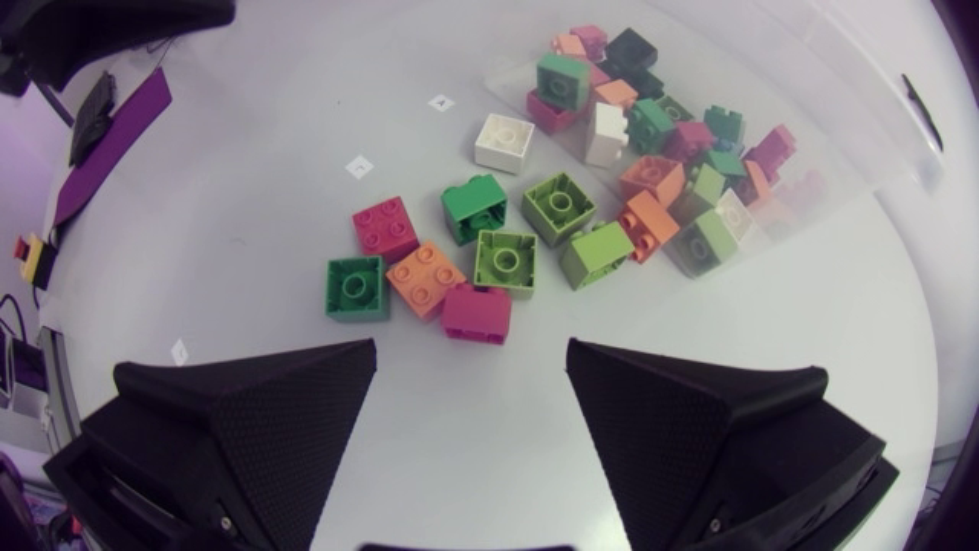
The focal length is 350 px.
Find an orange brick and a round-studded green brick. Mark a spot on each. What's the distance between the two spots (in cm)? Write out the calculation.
Orange brick: pixel (426, 279), depth ≈ 18.0 cm
Round-studded green brick: pixel (352, 286), depth ≈ 18.4 cm
Offset in the image plane ≈ 4.3 cm
Depth offset = 18.4 − 18.0 = 0.4 cm
Total distance = √(offset in the image plane² + depth offset²) = √(4.3² + 0.4²) = 4.3 cm
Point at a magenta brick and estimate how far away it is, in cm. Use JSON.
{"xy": [476, 312], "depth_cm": 16.0}
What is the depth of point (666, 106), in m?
0.132
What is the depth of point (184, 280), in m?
0.204
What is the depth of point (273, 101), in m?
0.277
